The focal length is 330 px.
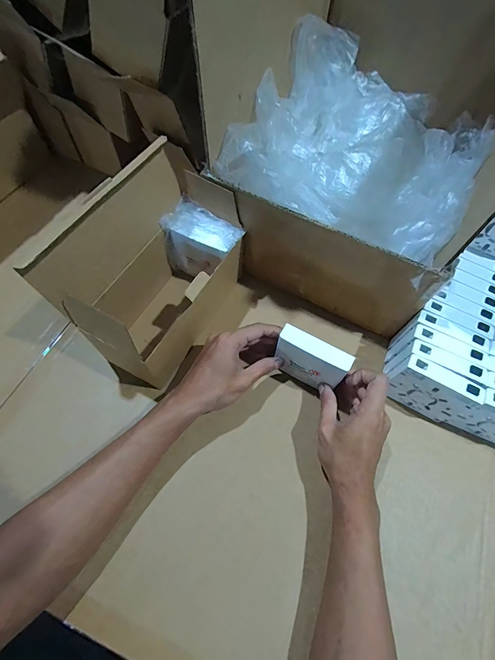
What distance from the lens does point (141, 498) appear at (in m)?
0.37

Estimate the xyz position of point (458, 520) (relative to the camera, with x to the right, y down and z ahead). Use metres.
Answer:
(0.245, 0.221, 0.375)

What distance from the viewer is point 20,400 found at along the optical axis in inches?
16.26

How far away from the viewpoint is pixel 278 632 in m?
0.32

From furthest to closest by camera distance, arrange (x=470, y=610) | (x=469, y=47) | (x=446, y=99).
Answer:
(x=446, y=99), (x=469, y=47), (x=470, y=610)

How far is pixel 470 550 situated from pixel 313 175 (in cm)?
46.3

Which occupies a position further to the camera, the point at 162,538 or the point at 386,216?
the point at 386,216

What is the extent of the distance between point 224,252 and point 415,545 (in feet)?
1.34

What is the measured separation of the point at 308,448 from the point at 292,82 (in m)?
0.48

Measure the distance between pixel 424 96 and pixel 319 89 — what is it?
0.491ft

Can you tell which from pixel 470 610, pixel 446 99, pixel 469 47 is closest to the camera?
pixel 470 610

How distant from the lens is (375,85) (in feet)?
1.53

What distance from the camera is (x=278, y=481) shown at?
38.5cm

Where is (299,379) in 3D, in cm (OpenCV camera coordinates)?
(6.7, 6.3, 41.8)

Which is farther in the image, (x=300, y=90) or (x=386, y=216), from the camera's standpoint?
(x=300, y=90)

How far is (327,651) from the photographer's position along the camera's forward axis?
0.920 feet

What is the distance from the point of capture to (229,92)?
34.8cm

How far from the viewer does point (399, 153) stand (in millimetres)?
391

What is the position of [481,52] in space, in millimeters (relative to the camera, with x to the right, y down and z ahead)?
(295, -350, 404)

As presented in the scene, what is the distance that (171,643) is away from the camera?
0.32 meters

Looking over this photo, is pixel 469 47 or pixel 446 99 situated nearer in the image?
pixel 469 47

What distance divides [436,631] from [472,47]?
0.67 m
